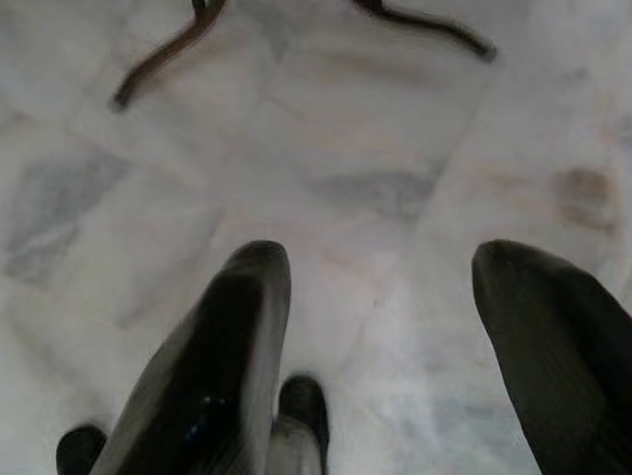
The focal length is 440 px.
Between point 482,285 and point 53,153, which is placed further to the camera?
point 53,153

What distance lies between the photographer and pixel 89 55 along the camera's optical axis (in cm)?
83.6

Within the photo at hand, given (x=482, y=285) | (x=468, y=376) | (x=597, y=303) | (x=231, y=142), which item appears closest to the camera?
(x=597, y=303)

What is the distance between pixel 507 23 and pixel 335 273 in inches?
23.28

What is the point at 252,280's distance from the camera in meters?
0.07

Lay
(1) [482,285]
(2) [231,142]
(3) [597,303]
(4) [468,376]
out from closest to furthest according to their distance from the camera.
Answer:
(3) [597,303], (1) [482,285], (4) [468,376], (2) [231,142]

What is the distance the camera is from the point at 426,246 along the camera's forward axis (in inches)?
27.05

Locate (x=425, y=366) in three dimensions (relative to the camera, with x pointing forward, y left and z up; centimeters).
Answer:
(64.7, -16.3, -19.1)

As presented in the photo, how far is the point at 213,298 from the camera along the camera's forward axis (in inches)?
2.72

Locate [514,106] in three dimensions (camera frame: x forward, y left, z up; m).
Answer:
(0.778, -0.356, 0.234)

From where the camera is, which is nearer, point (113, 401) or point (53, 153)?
point (113, 401)

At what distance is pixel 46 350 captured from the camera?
67.9 centimetres

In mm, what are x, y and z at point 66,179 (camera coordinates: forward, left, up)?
(770, 439, 102)

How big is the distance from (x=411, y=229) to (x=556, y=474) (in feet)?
2.10

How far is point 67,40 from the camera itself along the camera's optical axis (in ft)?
2.77

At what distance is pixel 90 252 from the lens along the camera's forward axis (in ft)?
2.34

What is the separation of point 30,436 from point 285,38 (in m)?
0.79

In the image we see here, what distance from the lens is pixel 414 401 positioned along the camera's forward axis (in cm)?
63.8

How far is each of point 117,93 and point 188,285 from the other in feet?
1.24

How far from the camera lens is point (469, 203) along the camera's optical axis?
0.70 m

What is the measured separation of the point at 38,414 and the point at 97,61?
62.8 cm

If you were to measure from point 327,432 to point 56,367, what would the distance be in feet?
1.40
